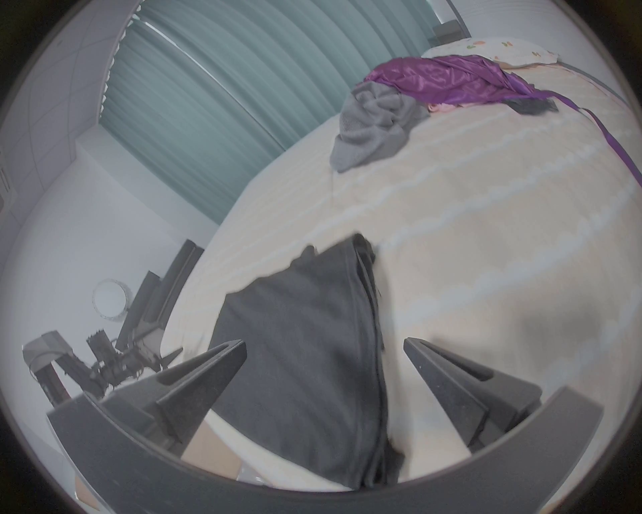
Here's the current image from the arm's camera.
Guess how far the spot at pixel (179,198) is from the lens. ~1933 millimeters
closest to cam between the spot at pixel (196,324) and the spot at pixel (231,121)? the spot at pixel (196,324)
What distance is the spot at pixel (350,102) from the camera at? ~248 millimeters
